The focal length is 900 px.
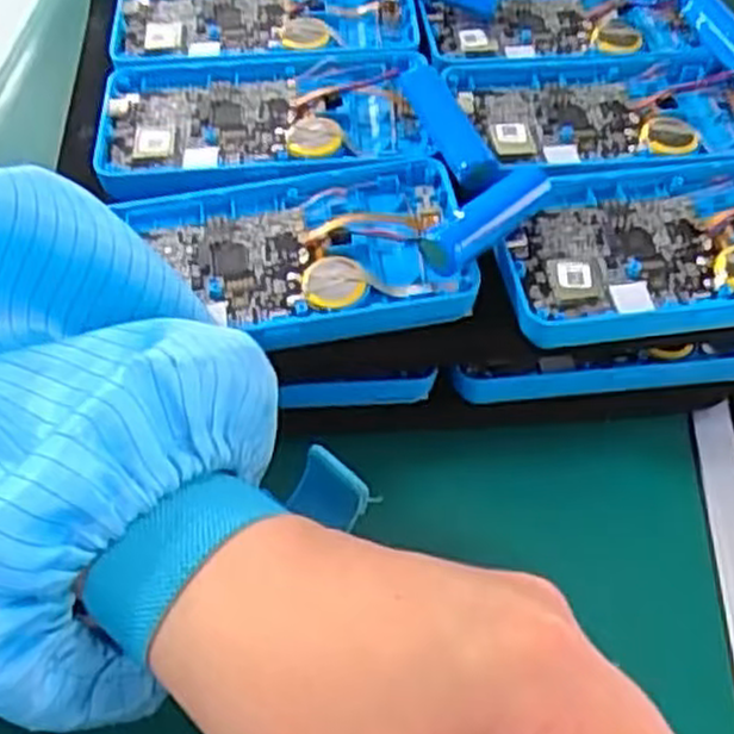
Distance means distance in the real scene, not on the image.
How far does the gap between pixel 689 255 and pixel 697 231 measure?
0.012 meters

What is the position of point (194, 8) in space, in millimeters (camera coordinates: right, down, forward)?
(-71, -147, 370)

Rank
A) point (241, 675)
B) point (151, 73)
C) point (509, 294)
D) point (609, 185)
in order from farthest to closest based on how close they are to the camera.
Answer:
point (151, 73), point (609, 185), point (509, 294), point (241, 675)

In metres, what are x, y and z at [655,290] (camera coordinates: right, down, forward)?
(0.092, -0.024, 0.288)

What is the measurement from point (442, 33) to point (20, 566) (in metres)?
0.276

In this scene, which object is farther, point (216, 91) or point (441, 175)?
point (216, 91)

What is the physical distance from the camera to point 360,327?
27.8cm

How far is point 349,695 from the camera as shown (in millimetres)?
165

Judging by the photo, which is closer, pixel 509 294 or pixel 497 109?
pixel 509 294

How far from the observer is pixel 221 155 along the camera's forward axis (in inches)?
12.49

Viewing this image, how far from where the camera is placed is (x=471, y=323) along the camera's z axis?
0.285m

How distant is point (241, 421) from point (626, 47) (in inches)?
9.62

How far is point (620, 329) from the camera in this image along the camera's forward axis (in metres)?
0.277

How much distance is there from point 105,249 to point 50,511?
94 mm

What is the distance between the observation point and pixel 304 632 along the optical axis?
0.169 m

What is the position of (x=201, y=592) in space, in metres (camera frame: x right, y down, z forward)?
(-0.032, 0.044, 0.175)

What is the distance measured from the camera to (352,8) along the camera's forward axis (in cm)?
37.4

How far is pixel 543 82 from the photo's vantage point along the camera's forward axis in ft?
1.129

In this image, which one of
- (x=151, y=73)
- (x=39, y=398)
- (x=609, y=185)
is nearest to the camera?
(x=39, y=398)

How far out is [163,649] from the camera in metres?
0.178

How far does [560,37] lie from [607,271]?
130 mm

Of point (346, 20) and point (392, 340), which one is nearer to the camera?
point (392, 340)

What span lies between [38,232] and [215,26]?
0.560ft
